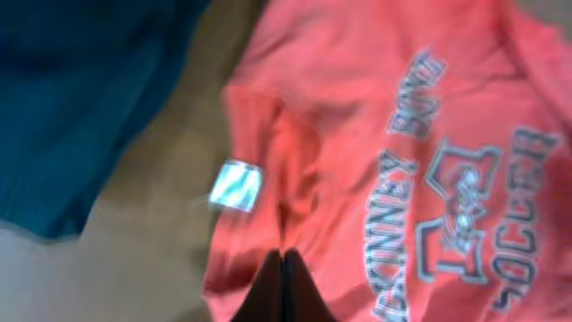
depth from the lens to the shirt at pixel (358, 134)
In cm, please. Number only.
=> 26.3
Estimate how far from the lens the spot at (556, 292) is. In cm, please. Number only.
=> 34.5
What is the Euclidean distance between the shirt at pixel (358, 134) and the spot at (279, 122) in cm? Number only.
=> 7.5
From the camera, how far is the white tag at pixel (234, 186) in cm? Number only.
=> 23.4
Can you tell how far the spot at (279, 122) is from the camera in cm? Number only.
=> 24.0
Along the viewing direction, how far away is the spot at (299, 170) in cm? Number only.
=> 24.6
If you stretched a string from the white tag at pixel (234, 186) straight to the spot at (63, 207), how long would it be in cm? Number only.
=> 11.1
